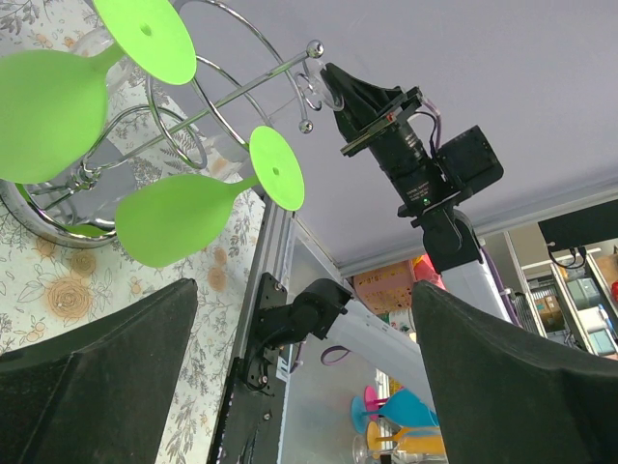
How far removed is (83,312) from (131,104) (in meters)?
0.304

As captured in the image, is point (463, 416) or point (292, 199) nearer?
point (463, 416)

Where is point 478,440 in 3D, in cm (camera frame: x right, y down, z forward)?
(4.1, 5.0, 9.1)

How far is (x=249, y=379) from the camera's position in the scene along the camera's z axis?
0.544 metres

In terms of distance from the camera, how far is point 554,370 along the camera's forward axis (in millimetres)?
63

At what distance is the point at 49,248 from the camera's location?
0.371 meters

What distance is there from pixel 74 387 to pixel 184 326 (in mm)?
63

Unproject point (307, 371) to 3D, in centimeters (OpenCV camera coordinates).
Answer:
(-0.8, 25.3, 70.5)

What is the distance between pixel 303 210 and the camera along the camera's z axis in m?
0.859

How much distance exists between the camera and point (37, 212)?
0.355 m

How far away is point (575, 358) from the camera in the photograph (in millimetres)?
72

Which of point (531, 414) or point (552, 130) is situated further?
point (552, 130)

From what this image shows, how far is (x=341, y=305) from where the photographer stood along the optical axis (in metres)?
0.546

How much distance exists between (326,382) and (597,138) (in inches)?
26.96

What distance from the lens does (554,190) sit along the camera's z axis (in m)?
0.771

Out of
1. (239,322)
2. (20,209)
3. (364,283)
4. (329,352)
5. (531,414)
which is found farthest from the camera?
(364,283)

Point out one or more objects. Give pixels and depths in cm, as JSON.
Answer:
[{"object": "rack", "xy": [225, 99], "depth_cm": 33.5}]

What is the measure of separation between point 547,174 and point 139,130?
74.9 cm
